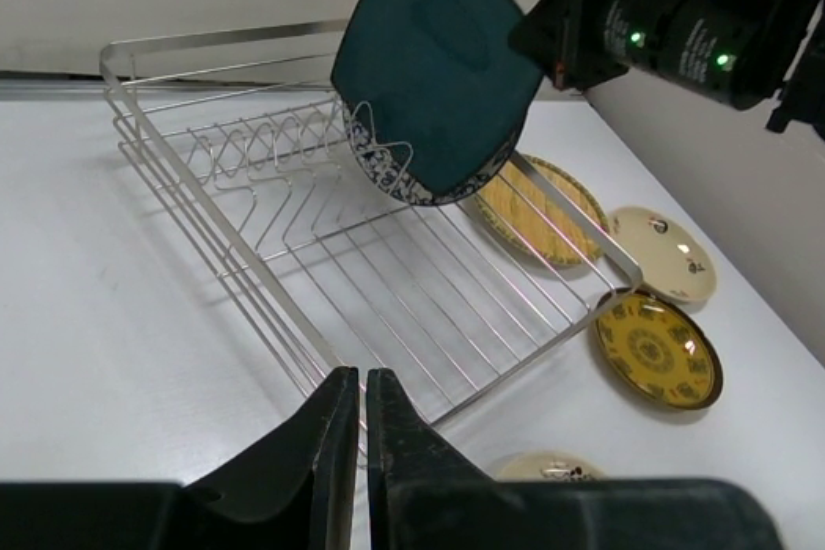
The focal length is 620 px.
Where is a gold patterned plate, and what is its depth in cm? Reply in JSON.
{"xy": [651, 341], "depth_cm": 64.6}
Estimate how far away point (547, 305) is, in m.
0.631
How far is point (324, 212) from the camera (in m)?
0.606
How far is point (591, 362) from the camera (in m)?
0.604
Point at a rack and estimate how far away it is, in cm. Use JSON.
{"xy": [343, 274], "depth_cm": 56.4}
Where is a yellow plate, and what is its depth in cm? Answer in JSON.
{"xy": [539, 465], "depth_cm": 50.1}
